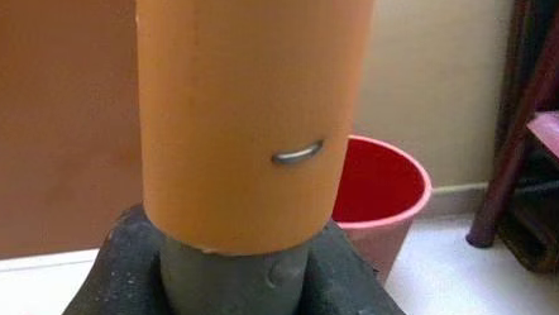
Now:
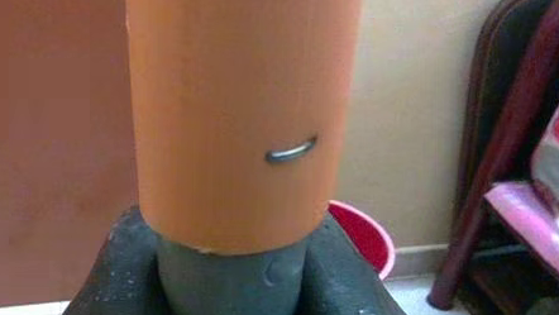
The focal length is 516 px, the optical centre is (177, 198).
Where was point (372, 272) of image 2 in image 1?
on the gripper
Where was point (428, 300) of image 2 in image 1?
[466, 239]
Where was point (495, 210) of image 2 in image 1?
[539, 142]
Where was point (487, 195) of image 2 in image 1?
[530, 125]
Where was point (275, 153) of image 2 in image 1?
moved
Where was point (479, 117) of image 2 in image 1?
[522, 45]
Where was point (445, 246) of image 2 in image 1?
[485, 184]
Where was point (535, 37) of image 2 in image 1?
out of view
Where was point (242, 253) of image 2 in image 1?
on the gripper
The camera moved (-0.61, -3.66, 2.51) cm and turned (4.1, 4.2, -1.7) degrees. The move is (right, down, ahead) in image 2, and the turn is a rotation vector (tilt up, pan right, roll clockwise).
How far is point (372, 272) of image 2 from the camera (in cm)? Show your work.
Same point in image 1: it moves with the camera, so can't triangulate
Estimated depth ≈ 7.1 cm
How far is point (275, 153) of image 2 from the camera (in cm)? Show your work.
Same point in image 1: it moved, so can't triangulate
Estimated depth ≈ 5.5 cm
